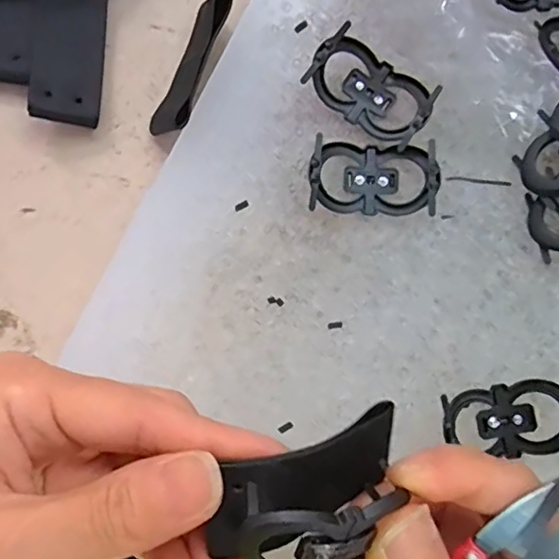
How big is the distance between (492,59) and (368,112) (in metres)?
0.053

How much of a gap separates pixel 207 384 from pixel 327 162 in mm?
96

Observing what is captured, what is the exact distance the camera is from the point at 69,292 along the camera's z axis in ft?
0.799

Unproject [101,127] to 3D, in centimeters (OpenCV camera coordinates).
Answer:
(-7.5, -6.4, 24.8)

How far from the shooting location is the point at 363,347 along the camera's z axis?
221 millimetres

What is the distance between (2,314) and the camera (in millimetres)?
242

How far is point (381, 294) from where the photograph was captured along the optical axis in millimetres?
223

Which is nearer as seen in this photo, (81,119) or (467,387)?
(467,387)

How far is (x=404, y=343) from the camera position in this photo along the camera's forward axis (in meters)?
0.221

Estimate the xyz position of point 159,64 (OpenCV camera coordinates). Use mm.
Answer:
(-51, -92, 250)

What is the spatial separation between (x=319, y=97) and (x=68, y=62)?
0.339ft

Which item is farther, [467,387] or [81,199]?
[81,199]

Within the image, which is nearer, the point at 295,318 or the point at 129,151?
the point at 295,318

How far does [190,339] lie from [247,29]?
0.409 feet

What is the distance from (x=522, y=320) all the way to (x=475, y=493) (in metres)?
0.090

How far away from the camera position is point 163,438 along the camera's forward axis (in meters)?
0.149

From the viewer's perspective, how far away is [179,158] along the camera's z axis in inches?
8.93

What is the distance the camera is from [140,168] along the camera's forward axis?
0.249m

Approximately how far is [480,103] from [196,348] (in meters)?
0.145

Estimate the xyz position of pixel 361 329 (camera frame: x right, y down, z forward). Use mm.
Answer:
(31, 19, 221)

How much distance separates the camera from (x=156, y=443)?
149 millimetres
